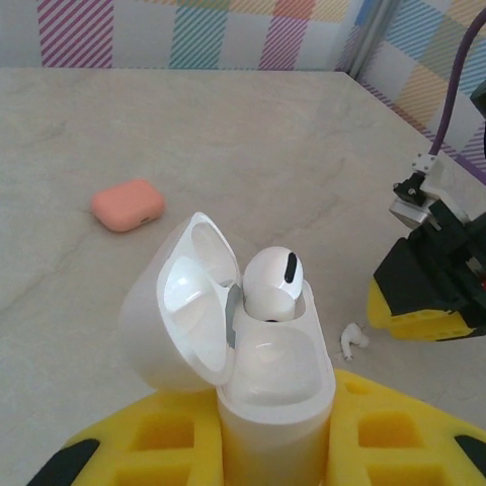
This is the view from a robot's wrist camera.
Set the gripper width for the salmon-pink pebble-shaped case at (129,204): how wide is it? Roughly is fine.
=> 2 inches.
Distance between the white charging case at (275,375) and the salmon-pink pebble-shaped case at (129,204) please
Roughly is fine.
=> 12 inches.
At what distance from the camera does the salmon-pink pebble-shaped case at (129,204) appear? Roughly is fine.
=> 13 inches.
